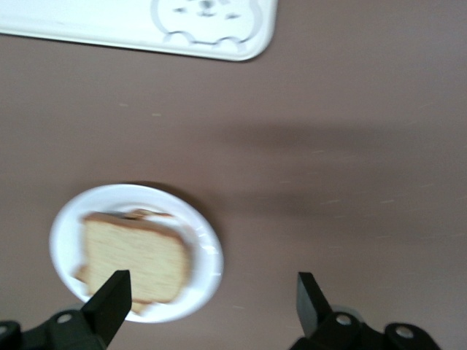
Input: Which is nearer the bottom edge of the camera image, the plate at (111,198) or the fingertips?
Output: The fingertips
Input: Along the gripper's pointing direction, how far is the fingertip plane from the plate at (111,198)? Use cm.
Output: ~20.2 cm
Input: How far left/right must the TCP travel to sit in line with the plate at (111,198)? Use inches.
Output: Left by 5.8 in
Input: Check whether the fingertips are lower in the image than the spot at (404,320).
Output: No
